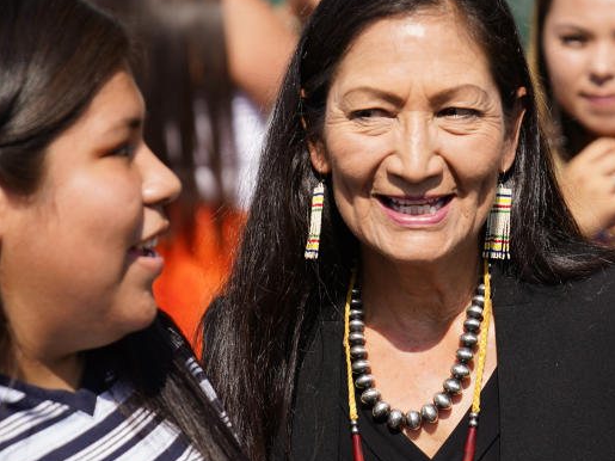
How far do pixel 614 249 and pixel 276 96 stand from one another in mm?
689

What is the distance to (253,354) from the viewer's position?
2.18 metres

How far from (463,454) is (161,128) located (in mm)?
1690

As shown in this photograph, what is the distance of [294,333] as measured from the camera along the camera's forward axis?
7.25ft

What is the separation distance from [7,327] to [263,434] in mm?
575

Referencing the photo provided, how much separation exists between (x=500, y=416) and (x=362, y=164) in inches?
19.0

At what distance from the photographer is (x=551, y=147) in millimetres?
2274

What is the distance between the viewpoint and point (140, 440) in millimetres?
1784

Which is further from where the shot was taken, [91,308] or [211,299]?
[211,299]

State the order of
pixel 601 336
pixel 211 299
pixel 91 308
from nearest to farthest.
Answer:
pixel 91 308
pixel 601 336
pixel 211 299

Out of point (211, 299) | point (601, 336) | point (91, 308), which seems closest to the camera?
point (91, 308)

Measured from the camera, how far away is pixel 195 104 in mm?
3500

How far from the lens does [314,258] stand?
7.26 ft

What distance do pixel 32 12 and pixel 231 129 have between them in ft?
5.99

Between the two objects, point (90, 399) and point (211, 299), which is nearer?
point (90, 399)

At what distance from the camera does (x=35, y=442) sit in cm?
165

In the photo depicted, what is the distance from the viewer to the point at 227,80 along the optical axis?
11.6 feet

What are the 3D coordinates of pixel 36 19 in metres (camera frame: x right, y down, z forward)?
(-0.37, -0.29, 1.67)

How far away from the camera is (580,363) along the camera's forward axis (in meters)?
2.00

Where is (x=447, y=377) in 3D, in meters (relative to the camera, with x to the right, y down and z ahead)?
(0.25, 0.26, 2.15)

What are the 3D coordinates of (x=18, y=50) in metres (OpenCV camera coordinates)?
(-0.38, -0.24, 1.62)

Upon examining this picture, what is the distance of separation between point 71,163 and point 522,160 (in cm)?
91

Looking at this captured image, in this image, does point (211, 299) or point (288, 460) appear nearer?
point (288, 460)
